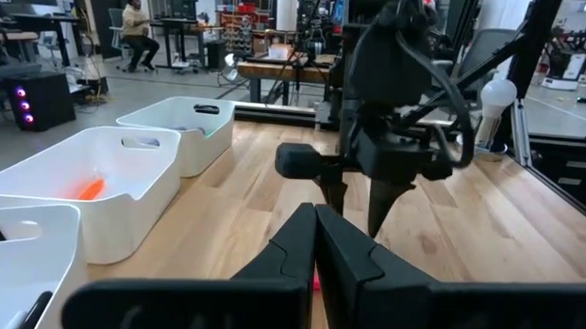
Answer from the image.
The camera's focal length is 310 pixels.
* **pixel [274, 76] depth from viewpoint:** 174 cm
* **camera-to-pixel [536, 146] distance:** 69 cm
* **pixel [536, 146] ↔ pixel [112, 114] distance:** 350 cm
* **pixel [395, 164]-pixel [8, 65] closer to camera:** pixel [395, 164]
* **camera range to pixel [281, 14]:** 227 cm
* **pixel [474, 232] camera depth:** 39 cm
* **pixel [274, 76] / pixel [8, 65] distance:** 280 cm
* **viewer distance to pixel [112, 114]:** 316 cm
